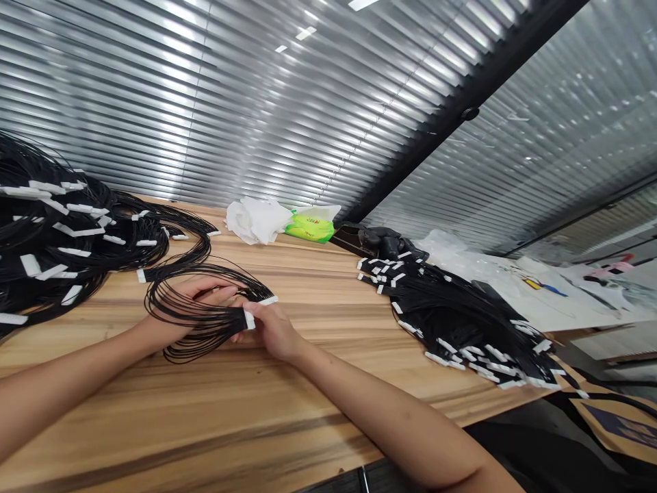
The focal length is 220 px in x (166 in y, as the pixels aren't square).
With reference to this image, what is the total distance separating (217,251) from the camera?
380 millimetres

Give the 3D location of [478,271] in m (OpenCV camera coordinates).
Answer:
(0.496, 0.116, 0.920)

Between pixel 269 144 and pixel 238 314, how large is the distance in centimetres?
657.5

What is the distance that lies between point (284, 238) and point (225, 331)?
0.374 metres

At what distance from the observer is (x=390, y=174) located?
68.1 cm

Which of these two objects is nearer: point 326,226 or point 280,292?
point 280,292

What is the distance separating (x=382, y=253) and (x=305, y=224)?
261 mm

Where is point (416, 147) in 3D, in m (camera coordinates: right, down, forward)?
(0.214, -0.333, 0.627)

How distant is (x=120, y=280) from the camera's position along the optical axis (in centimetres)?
23.8

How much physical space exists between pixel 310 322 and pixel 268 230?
0.257 m

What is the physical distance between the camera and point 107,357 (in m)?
0.145

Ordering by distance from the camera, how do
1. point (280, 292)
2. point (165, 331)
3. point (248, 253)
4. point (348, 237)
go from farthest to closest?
point (348, 237) → point (248, 253) → point (280, 292) → point (165, 331)

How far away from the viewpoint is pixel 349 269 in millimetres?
572

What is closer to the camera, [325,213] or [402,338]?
[402,338]

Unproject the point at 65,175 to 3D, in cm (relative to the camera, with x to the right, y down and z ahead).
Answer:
(-29.0, -10.7, 17.2)

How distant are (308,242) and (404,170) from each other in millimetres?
368

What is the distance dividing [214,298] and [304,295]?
8.39 inches

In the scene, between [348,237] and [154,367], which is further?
[348,237]

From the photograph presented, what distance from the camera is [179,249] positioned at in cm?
33.4

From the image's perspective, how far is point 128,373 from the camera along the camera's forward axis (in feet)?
0.577

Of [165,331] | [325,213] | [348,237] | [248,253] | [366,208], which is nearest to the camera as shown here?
[165,331]

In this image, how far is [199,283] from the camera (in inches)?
8.65

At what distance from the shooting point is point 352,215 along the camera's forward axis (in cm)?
78.0
